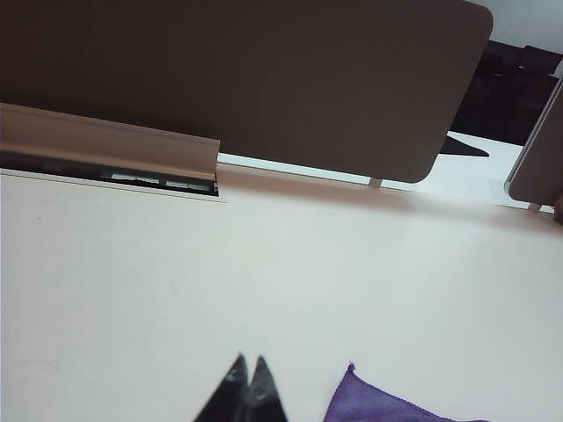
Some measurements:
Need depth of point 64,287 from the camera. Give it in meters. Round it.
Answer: 0.35 m
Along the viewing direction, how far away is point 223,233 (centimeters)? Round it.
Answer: 49 cm
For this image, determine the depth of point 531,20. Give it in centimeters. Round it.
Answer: 362 cm
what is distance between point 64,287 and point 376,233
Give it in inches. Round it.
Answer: 16 in
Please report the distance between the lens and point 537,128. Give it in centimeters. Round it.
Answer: 81 cm
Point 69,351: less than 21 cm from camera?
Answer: no
